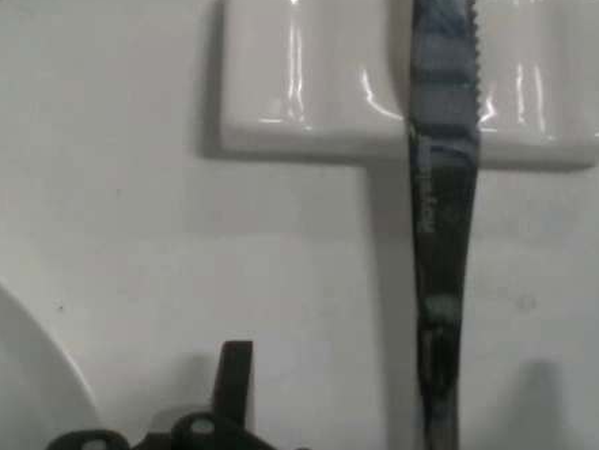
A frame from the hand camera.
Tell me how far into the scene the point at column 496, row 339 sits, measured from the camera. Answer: 22.3 centimetres.
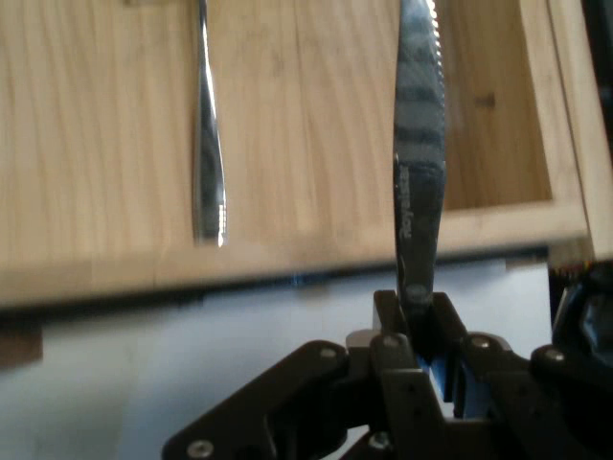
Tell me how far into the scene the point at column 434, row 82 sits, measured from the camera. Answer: 15.4 centimetres.
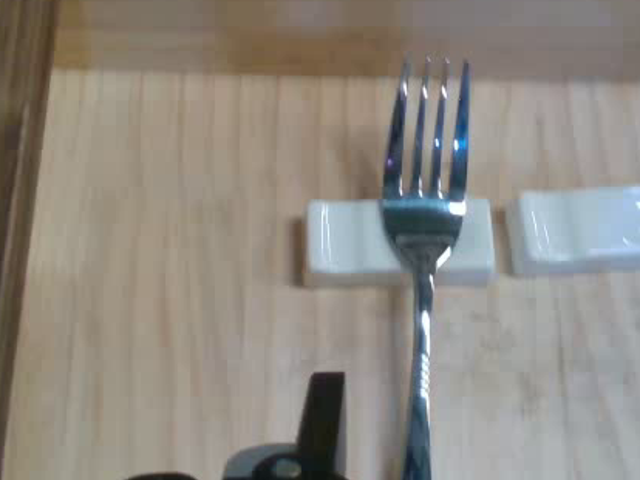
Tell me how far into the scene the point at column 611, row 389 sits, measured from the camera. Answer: 35.7 centimetres.
